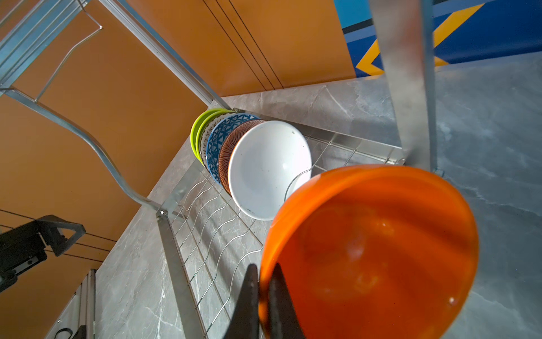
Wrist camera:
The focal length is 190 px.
Give me the range from the camera to the surface at x=112, y=258. Answer in centimetres. A rough figure will do.
=> The camera is 60 cm from the surface at x=112, y=258.
Give me the range from the camera to the surface at x=465, y=171. Answer in centimetres. A rough figure will do.
=> The camera is 20 cm from the surface at x=465, y=171.
Give me the range from the camera to the surface at x=398, y=87. Answer in centimetres. A rough figure will do.
=> The camera is 11 cm from the surface at x=398, y=87.
